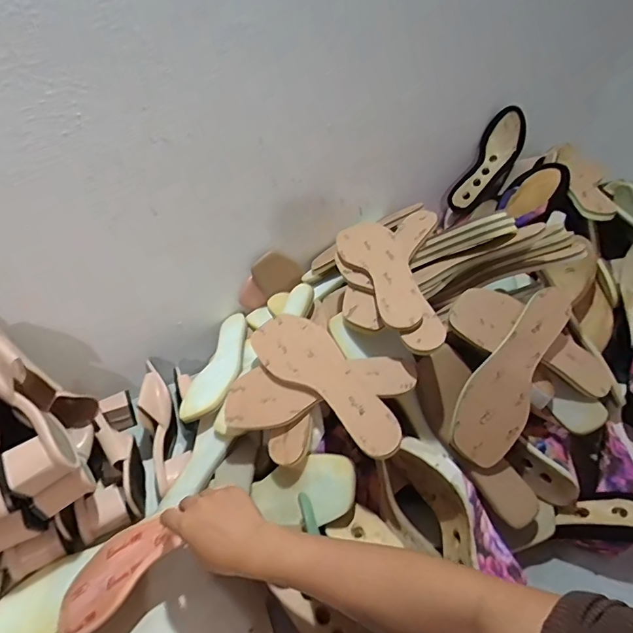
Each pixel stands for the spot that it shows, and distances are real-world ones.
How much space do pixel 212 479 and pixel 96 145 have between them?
17.95 inches

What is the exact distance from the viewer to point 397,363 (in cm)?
54.1

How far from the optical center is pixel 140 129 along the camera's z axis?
1.885ft

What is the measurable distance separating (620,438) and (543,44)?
2.160ft

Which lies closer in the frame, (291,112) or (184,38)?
(184,38)

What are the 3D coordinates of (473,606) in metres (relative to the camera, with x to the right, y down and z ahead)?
(0.114, 0.210, 0.317)

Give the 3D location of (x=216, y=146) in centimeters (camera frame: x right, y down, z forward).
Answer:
(-14.7, -24.9, 64.1)

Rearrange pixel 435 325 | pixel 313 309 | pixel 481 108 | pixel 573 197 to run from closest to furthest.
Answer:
1. pixel 435 325
2. pixel 313 309
3. pixel 573 197
4. pixel 481 108

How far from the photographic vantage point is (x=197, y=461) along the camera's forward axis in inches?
24.06

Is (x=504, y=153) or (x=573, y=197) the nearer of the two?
(x=573, y=197)

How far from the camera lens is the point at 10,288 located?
0.58 metres

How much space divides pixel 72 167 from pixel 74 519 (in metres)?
0.45

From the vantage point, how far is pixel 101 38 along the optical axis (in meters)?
0.50

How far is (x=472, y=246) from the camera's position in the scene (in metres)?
0.60

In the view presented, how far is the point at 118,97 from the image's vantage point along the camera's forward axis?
542 millimetres

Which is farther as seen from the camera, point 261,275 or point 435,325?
point 261,275

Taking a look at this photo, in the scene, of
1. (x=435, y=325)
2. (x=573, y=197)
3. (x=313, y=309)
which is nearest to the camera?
(x=435, y=325)

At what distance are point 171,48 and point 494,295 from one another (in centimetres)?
51.5

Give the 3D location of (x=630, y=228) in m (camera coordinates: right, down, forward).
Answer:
(0.569, -0.159, 0.791)

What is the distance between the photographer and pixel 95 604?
0.49m

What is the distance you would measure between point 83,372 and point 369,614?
0.59 m

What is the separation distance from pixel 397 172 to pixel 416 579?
2.444 ft

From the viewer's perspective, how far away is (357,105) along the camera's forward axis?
0.71 meters
